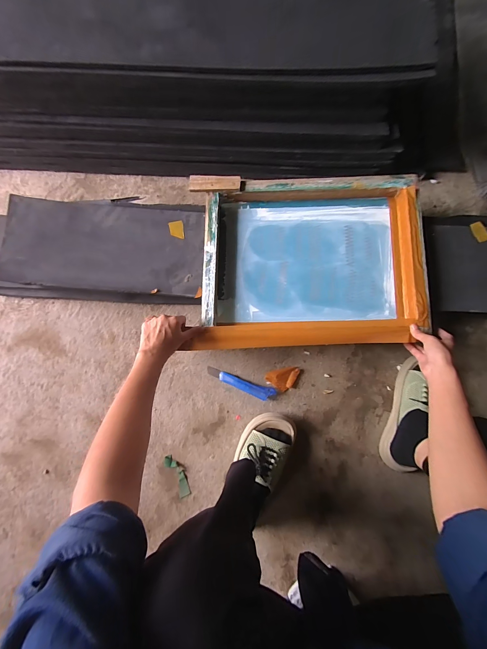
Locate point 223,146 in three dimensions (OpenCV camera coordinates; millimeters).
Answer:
(-44, -393, 570)

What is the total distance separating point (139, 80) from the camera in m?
0.48

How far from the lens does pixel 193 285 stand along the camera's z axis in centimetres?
57.2

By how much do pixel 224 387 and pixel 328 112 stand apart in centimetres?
61.4

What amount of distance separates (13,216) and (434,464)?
918 millimetres

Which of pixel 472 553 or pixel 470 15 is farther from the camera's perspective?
pixel 470 15

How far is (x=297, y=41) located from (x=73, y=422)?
0.89m

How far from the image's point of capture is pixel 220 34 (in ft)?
1.51

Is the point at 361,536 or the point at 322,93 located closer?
the point at 322,93

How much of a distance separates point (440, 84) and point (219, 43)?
52.1cm

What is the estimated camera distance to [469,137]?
0.68 meters

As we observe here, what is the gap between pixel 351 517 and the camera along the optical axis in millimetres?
548

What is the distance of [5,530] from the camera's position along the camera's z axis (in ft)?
1.87

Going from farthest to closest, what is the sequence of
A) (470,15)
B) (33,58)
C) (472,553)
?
(470,15)
(33,58)
(472,553)

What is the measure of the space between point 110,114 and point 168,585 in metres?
0.76

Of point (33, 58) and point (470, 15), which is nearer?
point (33, 58)

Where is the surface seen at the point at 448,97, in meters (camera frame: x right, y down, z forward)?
(0.477, -0.527, 0.601)

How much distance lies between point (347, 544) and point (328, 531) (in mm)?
43

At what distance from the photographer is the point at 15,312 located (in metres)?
0.65

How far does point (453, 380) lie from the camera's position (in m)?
0.39

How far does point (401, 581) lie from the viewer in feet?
1.70

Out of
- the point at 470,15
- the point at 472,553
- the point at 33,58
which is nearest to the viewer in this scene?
the point at 472,553

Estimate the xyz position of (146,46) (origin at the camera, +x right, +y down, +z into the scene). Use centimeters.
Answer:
(-17.9, -51.2, 47.7)
